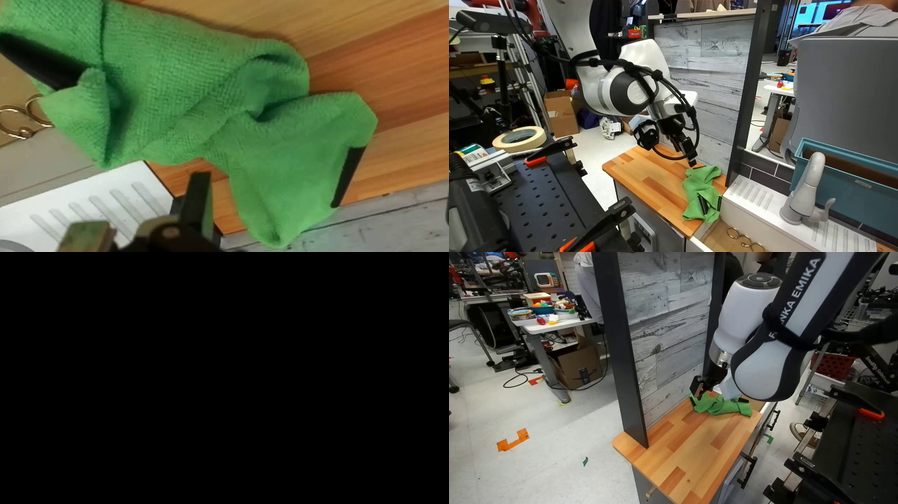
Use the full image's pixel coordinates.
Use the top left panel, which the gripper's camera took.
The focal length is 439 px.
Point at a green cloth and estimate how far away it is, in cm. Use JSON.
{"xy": [166, 60], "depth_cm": 20.2}
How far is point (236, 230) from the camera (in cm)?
30.8
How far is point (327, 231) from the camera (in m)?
0.27
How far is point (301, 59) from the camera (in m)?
0.22
